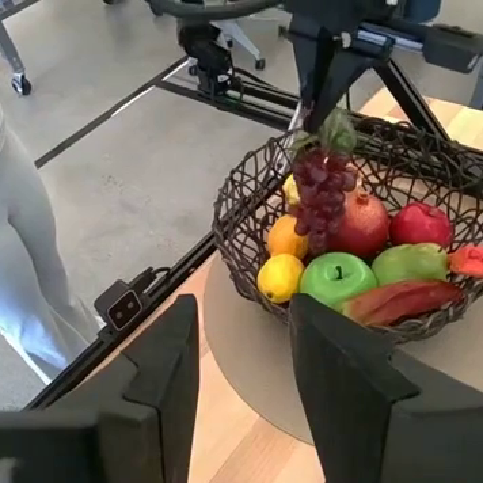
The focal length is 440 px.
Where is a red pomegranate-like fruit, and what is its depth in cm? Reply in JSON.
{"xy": [421, 224], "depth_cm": 48.7}
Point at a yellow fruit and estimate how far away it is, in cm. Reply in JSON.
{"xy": [280, 273], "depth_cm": 48.6}
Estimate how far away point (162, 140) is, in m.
2.221
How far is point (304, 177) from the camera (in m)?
0.372
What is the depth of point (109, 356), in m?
0.541
